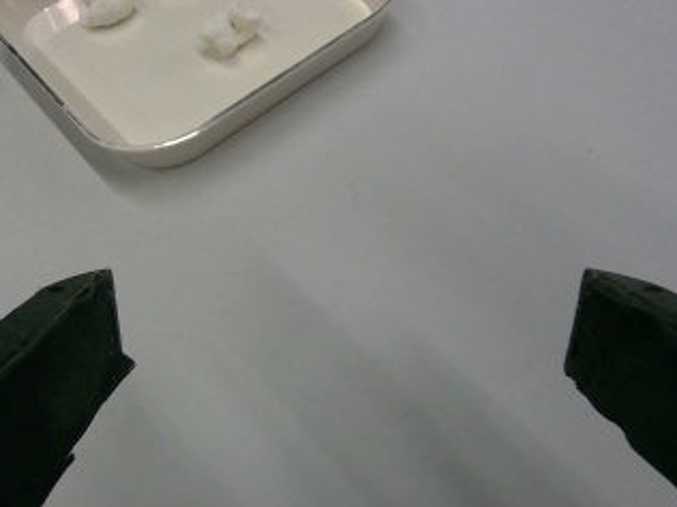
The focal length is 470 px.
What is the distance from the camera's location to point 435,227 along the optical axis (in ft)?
0.532

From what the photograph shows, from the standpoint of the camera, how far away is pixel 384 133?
0.184 metres

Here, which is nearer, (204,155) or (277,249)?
(277,249)

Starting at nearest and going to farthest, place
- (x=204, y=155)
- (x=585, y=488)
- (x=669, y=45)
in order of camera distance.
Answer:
(x=585, y=488) → (x=204, y=155) → (x=669, y=45)

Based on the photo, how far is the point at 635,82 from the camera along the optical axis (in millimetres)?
199

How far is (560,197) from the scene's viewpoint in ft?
0.555

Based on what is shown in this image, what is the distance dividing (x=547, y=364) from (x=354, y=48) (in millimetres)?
146

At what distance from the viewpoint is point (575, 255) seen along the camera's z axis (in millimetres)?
158

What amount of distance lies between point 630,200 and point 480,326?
0.075m

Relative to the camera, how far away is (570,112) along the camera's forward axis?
7.49 inches

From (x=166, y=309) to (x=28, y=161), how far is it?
0.093 metres

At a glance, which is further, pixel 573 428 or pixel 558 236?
pixel 558 236

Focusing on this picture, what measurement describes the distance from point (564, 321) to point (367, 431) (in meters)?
0.068

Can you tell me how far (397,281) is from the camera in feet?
0.498

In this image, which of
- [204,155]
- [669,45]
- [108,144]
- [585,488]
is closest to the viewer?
[585,488]

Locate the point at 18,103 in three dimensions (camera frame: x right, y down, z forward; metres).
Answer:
(-0.141, -0.066, 0.192)

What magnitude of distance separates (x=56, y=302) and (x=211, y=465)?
0.236 ft

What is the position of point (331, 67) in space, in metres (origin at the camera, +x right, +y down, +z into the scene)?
(-0.004, -0.081, 0.202)

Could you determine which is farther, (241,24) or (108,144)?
(241,24)

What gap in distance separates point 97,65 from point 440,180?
0.160 m

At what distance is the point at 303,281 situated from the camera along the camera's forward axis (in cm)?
15.1

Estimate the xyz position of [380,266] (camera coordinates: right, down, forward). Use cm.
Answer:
(1.3, 0.4, 15.5)

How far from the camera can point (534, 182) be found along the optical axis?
0.566 feet
